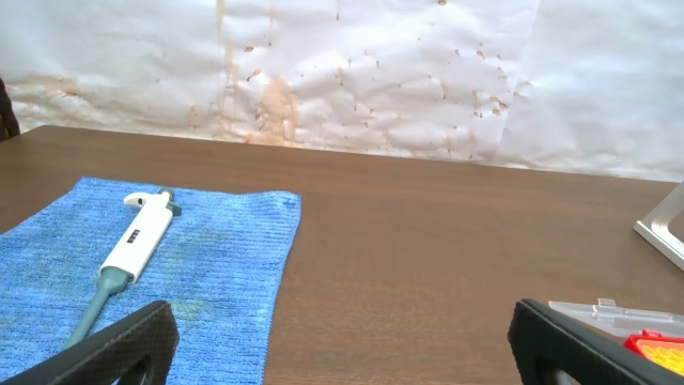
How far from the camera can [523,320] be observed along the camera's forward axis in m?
0.085

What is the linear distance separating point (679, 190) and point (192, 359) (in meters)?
0.567

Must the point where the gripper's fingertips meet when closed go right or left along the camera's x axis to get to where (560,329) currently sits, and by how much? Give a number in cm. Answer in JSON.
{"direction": "right", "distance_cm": 4.8}

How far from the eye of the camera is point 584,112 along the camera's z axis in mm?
573

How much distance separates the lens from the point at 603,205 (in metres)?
0.516

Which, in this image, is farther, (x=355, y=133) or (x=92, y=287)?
(x=355, y=133)

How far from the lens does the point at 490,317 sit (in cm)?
31.5

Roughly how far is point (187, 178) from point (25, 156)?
9.74 inches

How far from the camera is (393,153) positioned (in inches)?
24.25

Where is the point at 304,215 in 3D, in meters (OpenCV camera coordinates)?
(-0.038, 0.027, 0.431)

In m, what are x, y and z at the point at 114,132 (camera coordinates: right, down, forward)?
(-0.387, -0.109, 0.607)

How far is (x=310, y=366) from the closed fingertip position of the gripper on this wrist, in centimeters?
19.0

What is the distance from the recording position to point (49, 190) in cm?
43.2

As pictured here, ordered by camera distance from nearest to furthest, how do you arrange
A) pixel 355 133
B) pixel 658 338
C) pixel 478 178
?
pixel 658 338
pixel 478 178
pixel 355 133

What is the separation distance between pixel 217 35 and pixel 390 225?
1.308 ft

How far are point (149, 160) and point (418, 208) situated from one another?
40.5cm

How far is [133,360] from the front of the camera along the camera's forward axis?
0.272 feet

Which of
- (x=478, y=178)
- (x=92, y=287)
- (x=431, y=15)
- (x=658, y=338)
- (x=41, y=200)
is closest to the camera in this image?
(x=658, y=338)

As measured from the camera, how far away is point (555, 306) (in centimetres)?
32.5

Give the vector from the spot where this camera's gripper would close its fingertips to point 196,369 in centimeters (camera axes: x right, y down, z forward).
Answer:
(-10.0, 9.1, 15.3)

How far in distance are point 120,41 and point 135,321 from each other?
0.616 metres

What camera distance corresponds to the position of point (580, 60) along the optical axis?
1.761 ft

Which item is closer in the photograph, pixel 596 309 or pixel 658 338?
pixel 658 338

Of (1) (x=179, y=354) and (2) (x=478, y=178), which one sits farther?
(2) (x=478, y=178)

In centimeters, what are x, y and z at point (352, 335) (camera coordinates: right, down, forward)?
(1.5, 11.8, 28.7)

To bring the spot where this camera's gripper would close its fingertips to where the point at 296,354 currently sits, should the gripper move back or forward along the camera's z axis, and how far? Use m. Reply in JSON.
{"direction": "forward", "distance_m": 0.171}

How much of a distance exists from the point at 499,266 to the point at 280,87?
1.381ft
